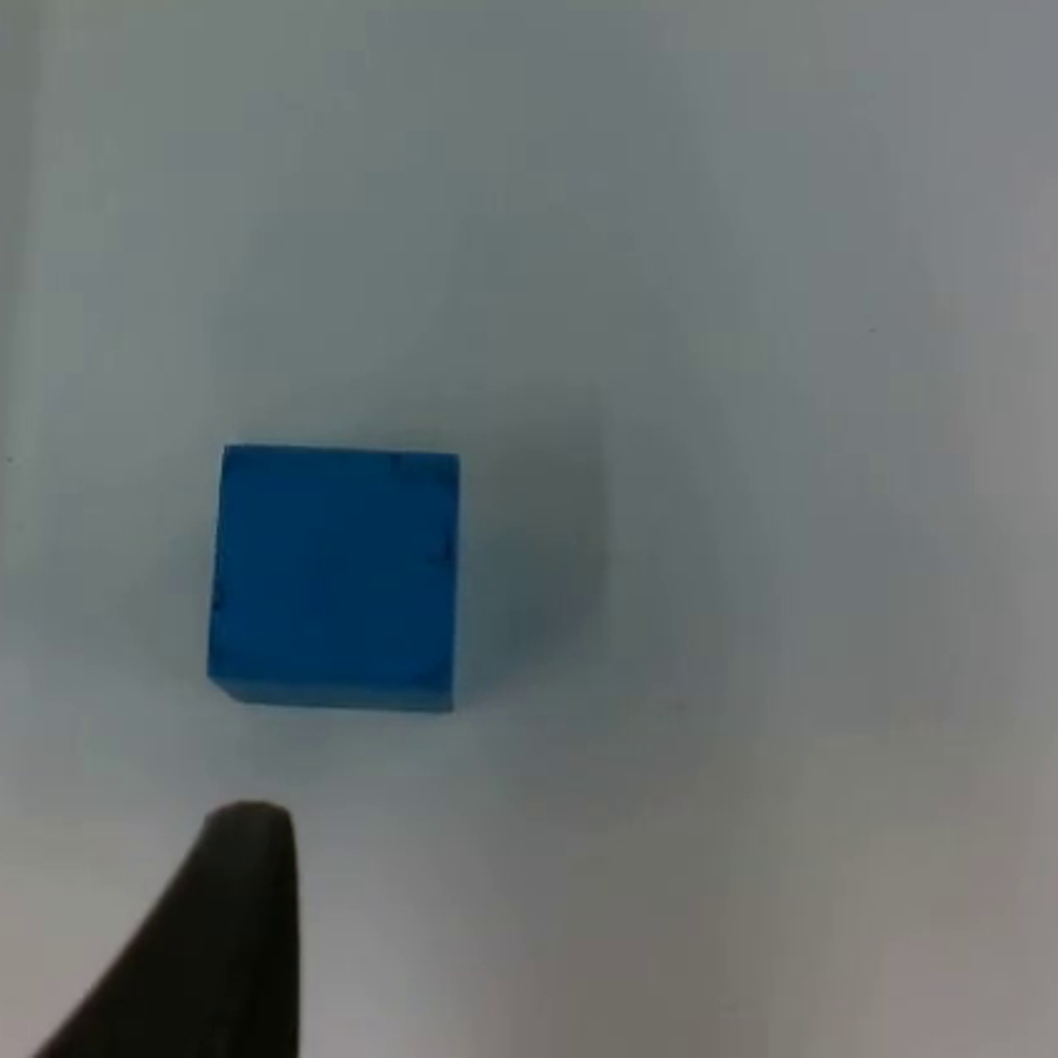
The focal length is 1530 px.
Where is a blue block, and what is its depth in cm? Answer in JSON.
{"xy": [336, 575], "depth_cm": 31.2}
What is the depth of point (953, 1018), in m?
0.330
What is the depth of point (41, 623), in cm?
36.6
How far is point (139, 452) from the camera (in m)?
0.376
